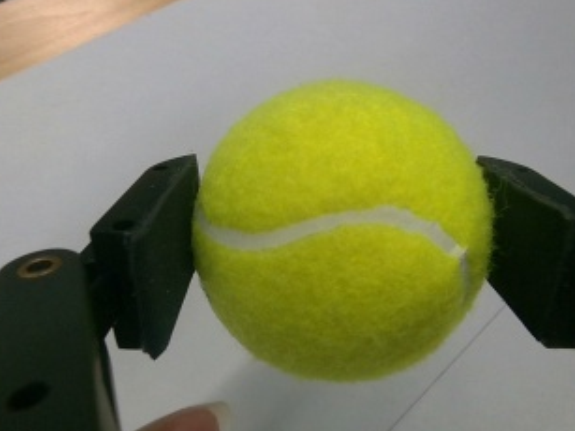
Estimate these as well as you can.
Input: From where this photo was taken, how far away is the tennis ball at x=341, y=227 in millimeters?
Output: About 79 mm
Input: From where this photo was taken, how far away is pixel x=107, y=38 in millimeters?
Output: About 276 mm
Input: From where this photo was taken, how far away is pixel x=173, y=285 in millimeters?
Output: About 90 mm
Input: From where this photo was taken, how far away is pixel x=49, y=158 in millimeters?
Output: About 232 mm
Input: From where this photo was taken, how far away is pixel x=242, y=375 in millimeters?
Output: About 184 mm
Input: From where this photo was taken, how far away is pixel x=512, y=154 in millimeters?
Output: About 249 mm
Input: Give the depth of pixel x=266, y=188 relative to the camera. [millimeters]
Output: About 85 mm
